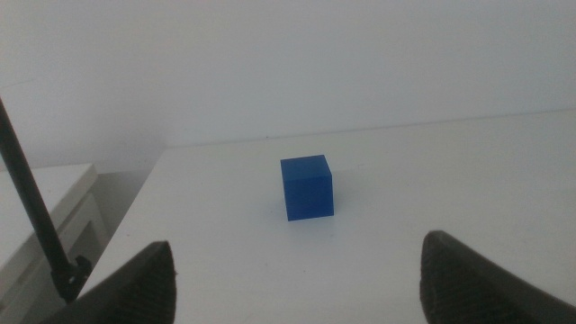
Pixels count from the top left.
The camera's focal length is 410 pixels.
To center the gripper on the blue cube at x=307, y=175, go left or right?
right
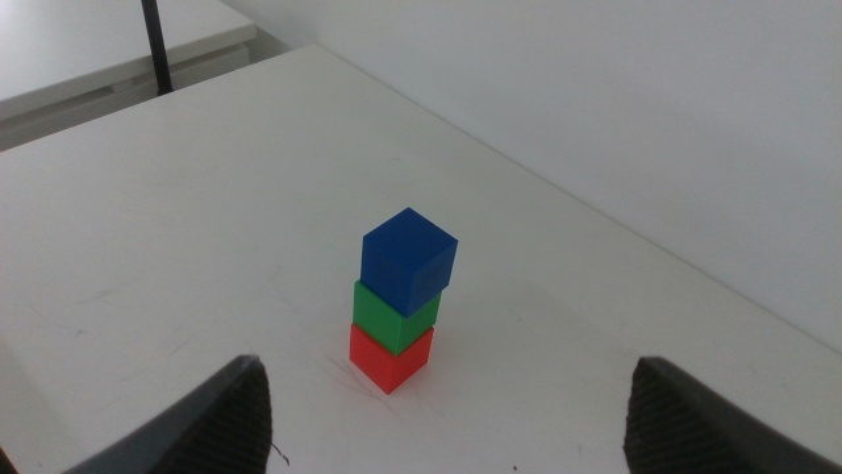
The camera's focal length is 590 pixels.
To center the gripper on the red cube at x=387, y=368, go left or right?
left
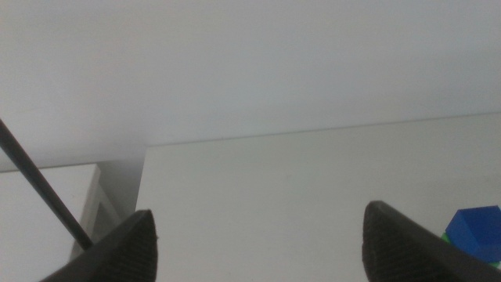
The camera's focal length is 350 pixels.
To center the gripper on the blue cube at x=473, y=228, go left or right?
right
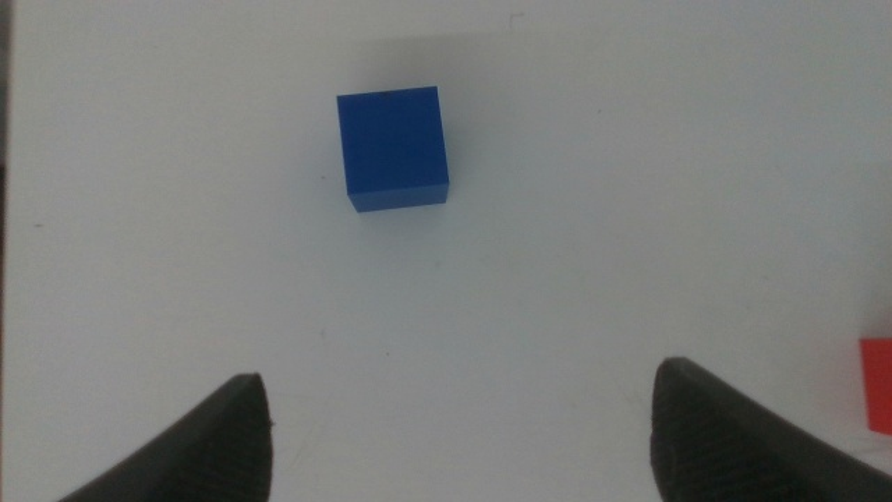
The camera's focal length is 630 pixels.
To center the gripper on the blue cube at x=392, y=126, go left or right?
left
